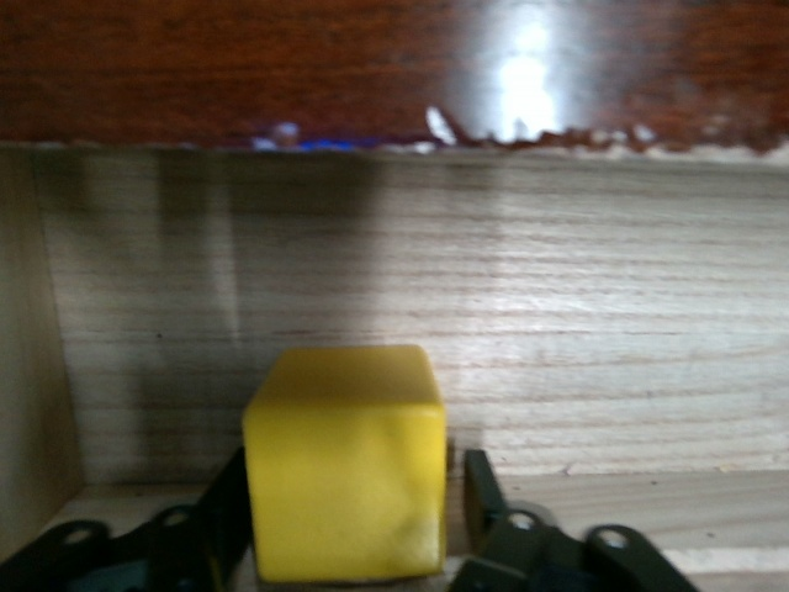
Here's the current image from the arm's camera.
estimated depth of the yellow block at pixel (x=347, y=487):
118 millimeters
